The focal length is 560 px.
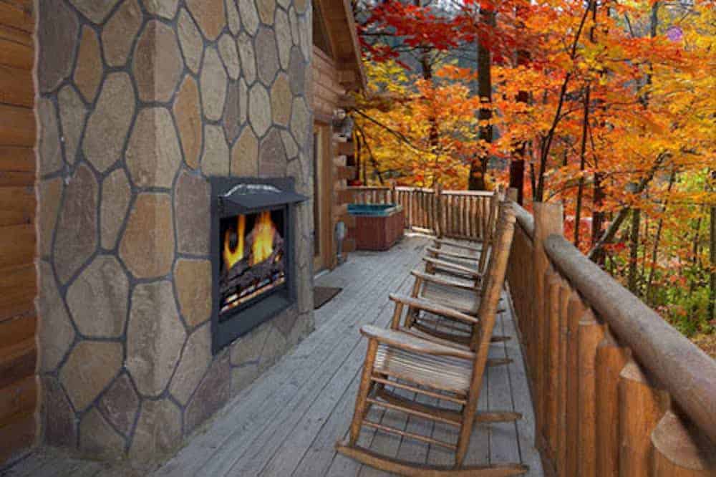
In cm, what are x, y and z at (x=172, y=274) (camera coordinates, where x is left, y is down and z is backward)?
(82, 16, -249)

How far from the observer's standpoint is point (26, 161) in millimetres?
2402

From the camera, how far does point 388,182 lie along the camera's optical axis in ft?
46.7

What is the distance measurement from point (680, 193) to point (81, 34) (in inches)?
321

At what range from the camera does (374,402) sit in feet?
8.28

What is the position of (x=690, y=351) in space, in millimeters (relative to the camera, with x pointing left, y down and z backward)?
(-537, 182, -906)

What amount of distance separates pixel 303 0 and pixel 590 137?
255 inches

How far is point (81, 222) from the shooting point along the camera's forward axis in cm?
244

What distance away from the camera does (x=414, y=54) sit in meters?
15.7

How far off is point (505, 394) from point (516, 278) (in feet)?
4.29

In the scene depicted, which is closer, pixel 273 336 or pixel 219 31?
pixel 219 31

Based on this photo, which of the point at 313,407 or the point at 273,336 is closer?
the point at 313,407

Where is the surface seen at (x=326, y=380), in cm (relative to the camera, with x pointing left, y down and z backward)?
(19, 86, -340)

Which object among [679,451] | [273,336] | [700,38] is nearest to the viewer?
[679,451]

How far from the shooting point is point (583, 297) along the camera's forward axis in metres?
1.68

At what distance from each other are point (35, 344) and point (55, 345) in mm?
84

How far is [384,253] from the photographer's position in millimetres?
8922

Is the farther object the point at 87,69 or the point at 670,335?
the point at 87,69

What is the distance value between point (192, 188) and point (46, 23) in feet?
3.01

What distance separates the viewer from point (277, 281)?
3.72m

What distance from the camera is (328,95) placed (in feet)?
22.5

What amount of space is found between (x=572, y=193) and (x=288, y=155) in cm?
934

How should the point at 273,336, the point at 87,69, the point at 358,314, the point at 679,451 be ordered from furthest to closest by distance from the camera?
the point at 358,314 → the point at 273,336 → the point at 87,69 → the point at 679,451
